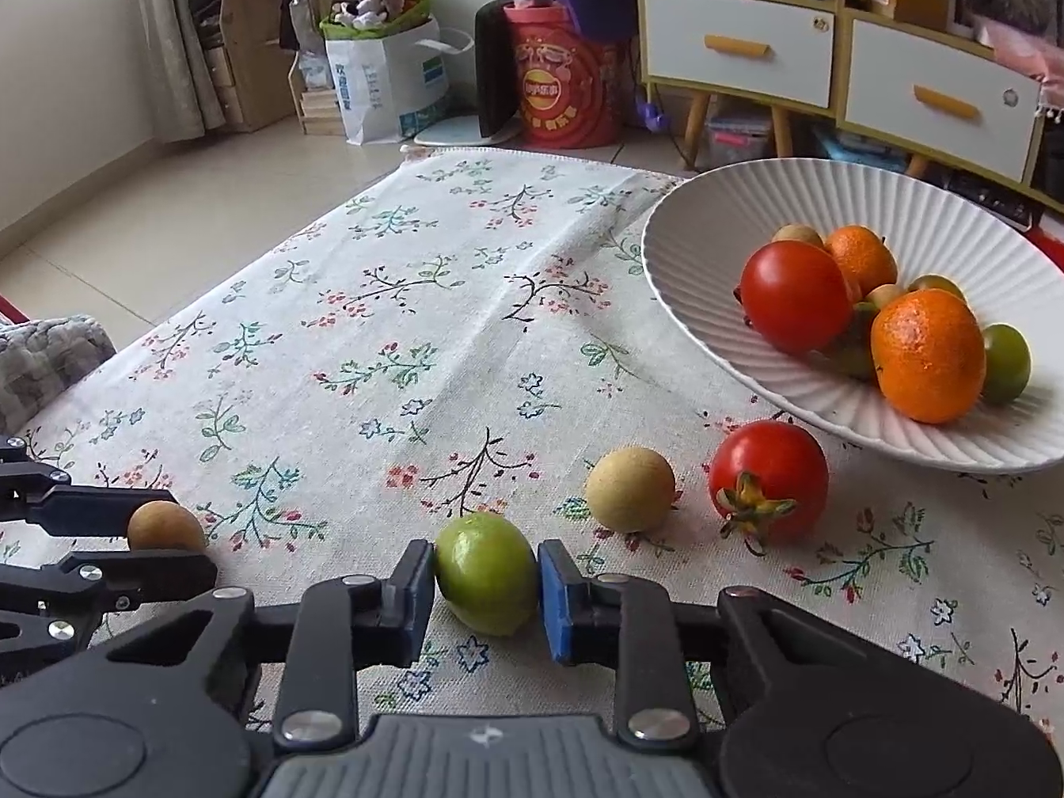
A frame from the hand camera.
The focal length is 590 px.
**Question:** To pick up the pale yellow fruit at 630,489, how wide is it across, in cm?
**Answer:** I'd estimate 2.7 cm.

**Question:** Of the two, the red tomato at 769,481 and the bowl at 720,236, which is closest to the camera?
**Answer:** It's the red tomato.

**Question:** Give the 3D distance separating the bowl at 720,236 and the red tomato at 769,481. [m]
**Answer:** Best guess: 0.133 m.

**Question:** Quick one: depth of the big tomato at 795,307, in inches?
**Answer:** It's about 6.7 in away.

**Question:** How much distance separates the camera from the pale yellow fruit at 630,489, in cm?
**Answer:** Depth: 16.2 cm.

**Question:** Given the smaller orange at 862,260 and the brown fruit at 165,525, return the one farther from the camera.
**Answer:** The smaller orange.

